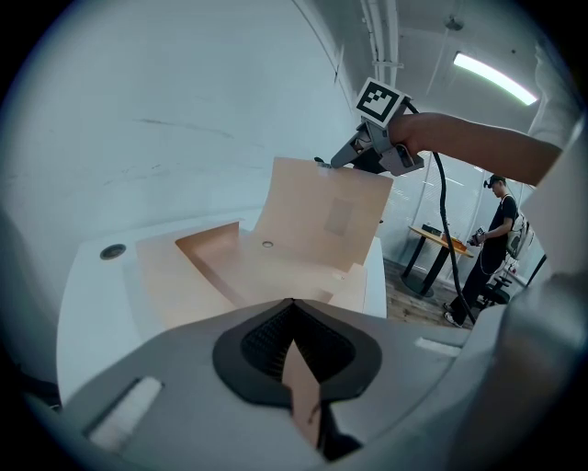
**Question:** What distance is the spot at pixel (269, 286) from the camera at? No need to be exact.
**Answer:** Its depth is about 23 cm.

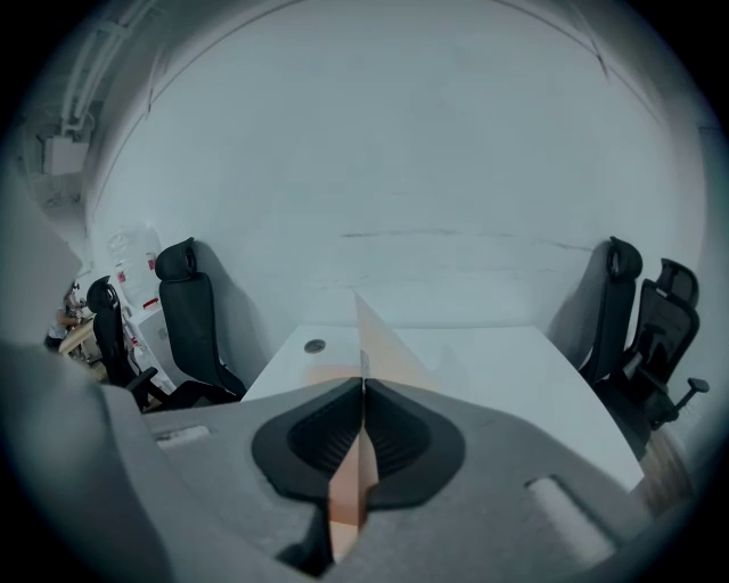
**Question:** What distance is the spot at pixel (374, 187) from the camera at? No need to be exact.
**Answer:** Its depth is about 44 cm.

